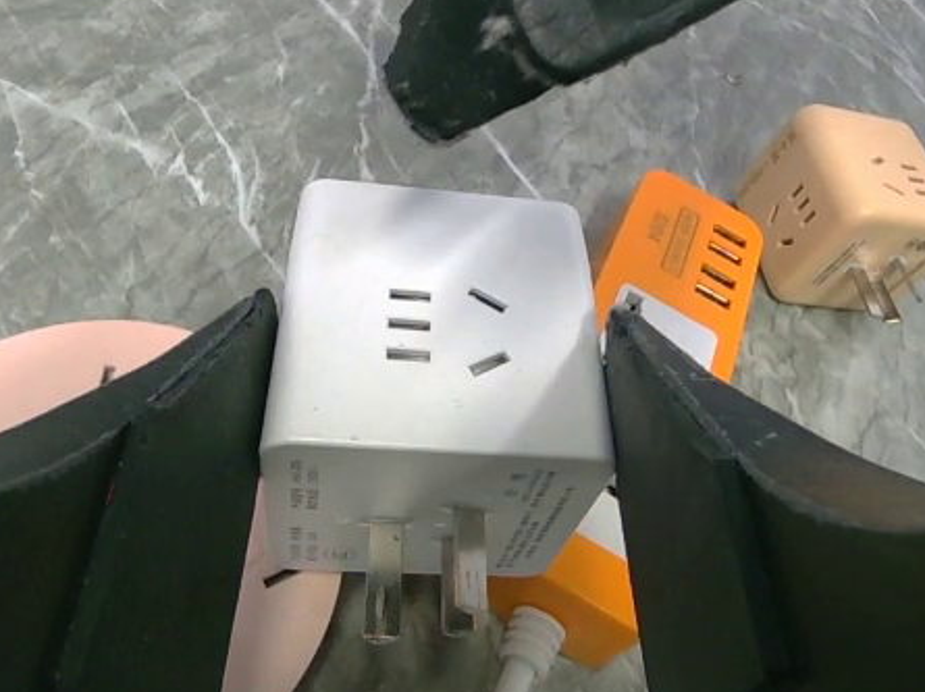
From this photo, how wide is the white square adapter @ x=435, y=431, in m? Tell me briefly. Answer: Somewhere near 0.06 metres.
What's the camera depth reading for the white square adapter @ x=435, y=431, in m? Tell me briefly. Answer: Roughly 0.13 metres from the viewpoint.
